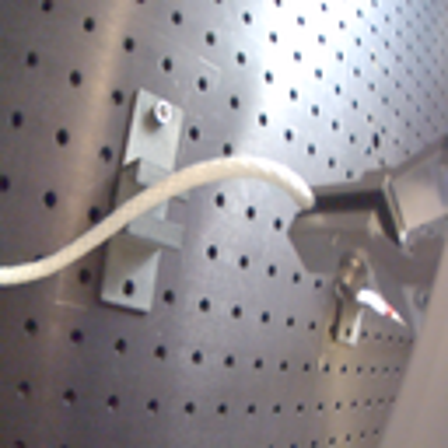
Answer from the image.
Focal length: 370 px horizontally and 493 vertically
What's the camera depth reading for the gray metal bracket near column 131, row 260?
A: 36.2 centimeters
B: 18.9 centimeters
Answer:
B
